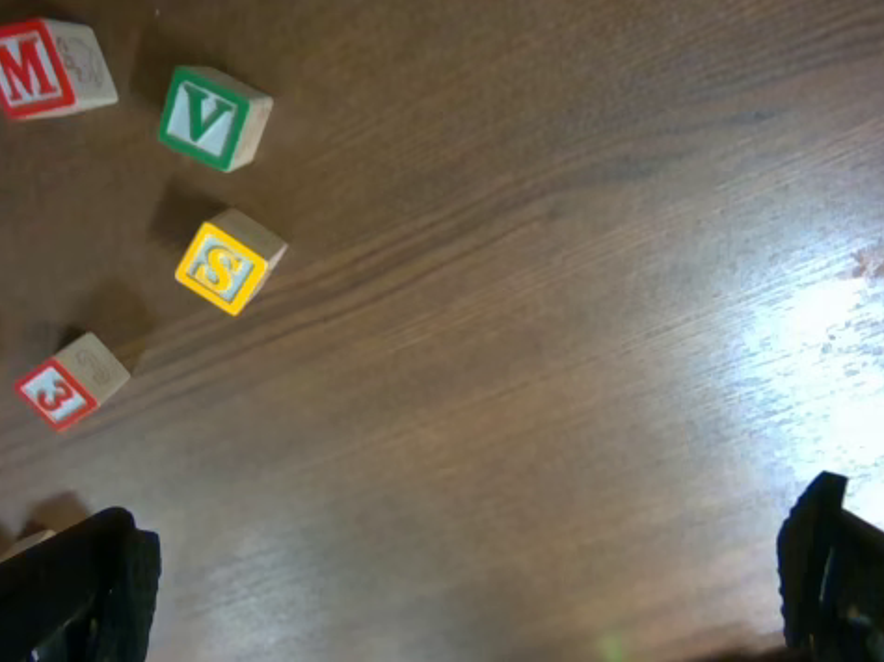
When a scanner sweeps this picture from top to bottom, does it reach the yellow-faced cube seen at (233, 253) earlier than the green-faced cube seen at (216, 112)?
no

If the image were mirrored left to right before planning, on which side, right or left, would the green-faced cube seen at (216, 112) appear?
right

